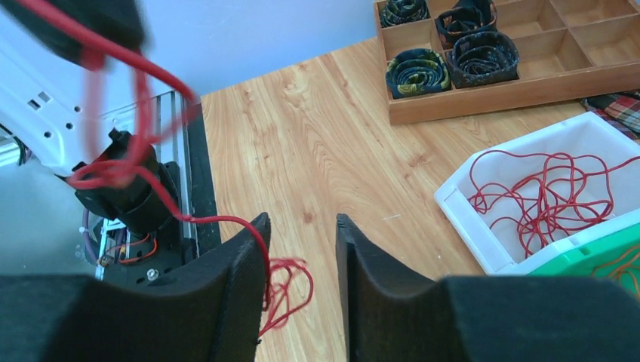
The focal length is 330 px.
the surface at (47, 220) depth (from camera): 490 millimetres.
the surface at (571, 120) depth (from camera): 343 millimetres.
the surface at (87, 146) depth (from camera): 314 millimetres.
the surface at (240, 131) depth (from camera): 542 millimetres.
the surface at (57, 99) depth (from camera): 292 millimetres.
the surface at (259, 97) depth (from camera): 592 millimetres.
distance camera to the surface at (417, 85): 432 millimetres.
